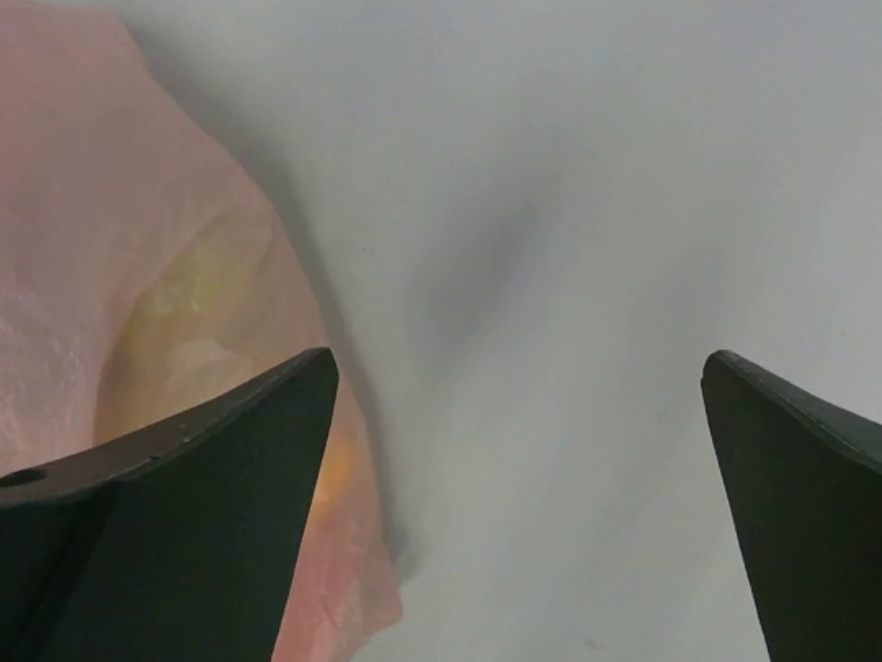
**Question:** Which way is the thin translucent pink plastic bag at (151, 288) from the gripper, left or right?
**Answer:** left

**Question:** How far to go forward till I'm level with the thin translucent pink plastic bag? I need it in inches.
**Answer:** 3.0

